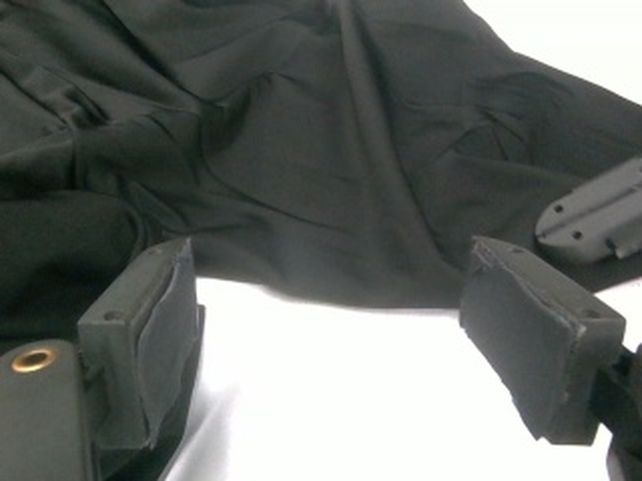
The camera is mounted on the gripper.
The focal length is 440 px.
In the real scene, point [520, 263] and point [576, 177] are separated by 13.8 cm, point to point.
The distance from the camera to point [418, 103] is 22.2 cm.
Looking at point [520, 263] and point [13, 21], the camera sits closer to point [520, 263].
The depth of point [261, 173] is 18.1 cm.
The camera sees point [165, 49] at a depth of 20.9 cm.
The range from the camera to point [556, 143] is 21.9 cm.
